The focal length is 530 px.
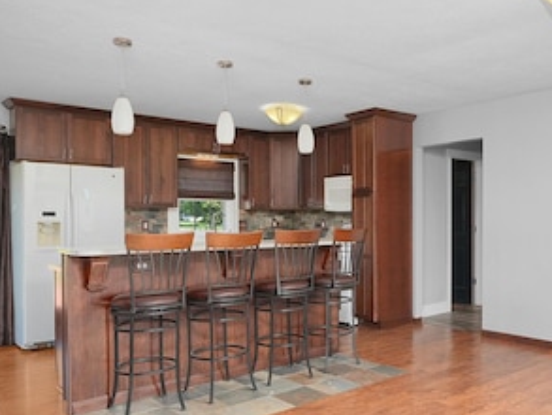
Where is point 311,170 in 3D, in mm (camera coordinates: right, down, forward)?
(538, -503, 7342)

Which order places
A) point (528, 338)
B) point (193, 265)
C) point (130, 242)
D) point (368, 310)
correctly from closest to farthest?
point (130, 242)
point (193, 265)
point (528, 338)
point (368, 310)

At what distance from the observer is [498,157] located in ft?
17.4

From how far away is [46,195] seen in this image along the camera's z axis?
567 centimetres

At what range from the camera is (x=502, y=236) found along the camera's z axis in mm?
5267

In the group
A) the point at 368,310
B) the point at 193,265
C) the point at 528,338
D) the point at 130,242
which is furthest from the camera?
the point at 368,310

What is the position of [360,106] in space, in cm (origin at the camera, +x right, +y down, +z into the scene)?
(98, -113, 589)

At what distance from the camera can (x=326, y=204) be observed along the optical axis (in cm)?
697

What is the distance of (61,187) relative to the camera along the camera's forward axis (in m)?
5.75

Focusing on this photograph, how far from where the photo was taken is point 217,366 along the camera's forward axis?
4.16 meters

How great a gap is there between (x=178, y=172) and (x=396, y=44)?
387 centimetres

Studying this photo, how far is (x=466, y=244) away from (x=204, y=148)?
3.88 meters

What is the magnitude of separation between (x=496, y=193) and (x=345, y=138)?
2.14 metres

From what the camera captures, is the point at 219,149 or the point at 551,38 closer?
the point at 551,38

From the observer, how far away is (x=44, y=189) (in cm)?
567

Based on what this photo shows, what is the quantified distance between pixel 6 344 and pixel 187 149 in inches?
115

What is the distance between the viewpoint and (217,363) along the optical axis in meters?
4.16

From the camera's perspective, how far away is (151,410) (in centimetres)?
357

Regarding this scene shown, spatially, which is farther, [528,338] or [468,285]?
[468,285]

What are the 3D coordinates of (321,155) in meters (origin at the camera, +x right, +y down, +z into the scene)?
(0.65, -0.69, 7.15)

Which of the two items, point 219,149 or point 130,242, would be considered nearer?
point 130,242

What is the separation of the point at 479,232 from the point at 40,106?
5.68 metres

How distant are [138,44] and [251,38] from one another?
0.84 m
